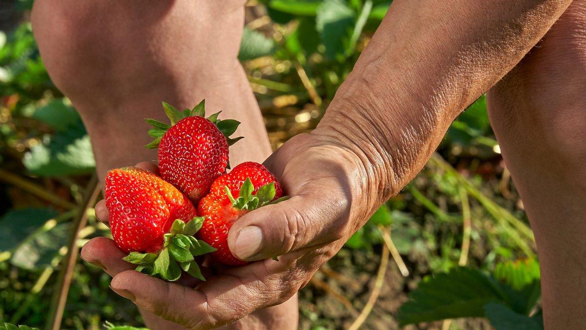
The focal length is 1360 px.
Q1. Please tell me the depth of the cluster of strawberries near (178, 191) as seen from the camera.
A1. approximately 67.8 centimetres

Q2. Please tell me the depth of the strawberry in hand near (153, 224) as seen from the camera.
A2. approximately 64.5 centimetres

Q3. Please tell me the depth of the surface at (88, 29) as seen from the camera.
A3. approximately 73.0 centimetres

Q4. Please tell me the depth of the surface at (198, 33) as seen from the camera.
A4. approximately 76.2 centimetres

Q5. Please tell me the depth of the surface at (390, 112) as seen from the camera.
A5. approximately 64.9 centimetres

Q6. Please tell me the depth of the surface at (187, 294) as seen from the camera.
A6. approximately 63.4 centimetres

